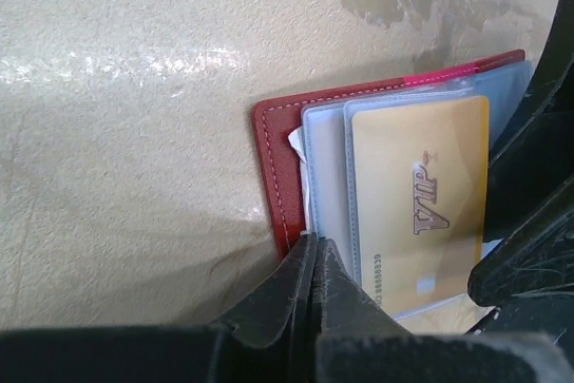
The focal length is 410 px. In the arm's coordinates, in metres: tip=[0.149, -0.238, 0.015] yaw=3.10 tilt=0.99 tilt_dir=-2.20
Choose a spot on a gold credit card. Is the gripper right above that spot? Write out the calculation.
Gold credit card: at (423, 195)
Spot straight below the gripper: (306, 243)
Gap right in the picture ≈ 0.036 m
Gap up in the picture ≈ 0.018 m
Picture right, in the arm's axes = (cos(yaw), sin(yaw)) = (cos(3.10), sin(3.10)) = (-0.999, 0.042)
Picture up, in the arm's axes = (-sin(yaw), cos(yaw)) = (-0.042, -0.999)
Move = gap right × picture right + gap up × picture up = 0.036 × (-0.999, 0.042) + 0.018 × (-0.042, -0.999) = (-0.037, -0.016) m
Goal = tip + move = (0.149, -0.238) + (-0.037, -0.016) = (0.112, -0.254) m
Length of the move = √((-0.037)² + (-0.016)²) = 0.040 m
Lined up (within 0.02 m)? 0.040 ≥ 0.02, so no
